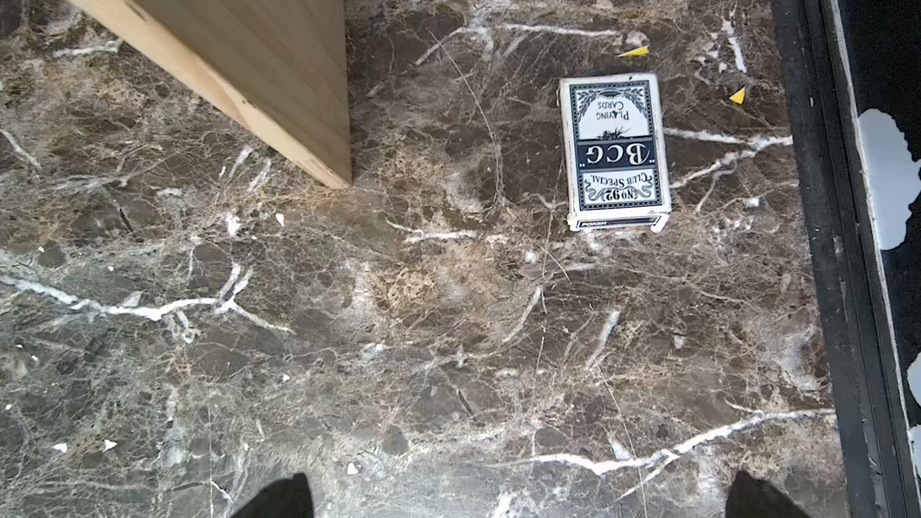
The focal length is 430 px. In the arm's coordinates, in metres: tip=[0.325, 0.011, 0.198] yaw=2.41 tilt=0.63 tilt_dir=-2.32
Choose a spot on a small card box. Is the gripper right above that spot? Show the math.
Small card box: at (612, 107)
Where the gripper would land: (512, 384)
Gap right in the picture ≈ 0.066 m
Gap up in the picture ≈ 0.169 m
Picture right, in the arm's axes = (cos(yaw), sin(yaw)) = (cos(2.41), sin(2.41)) = (-0.744, 0.668)
Picture up, in the arm's axes = (-sin(yaw), cos(yaw)) = (-0.668, -0.744)
Move = gap right * picture right + gap up * picture up = 0.066 * (-0.744, 0.668) + 0.169 * (-0.668, -0.744) = (-0.162, -0.082) m
Goal = tip + move = (0.325, 0.011) + (-0.162, -0.082) = (0.163, -0.071) m
Length of the move = sqrt((-0.162)^2 + (-0.082)^2) = 0.182 m
Lined up (within 0.02 m)? 0.182 >= 0.02, so no
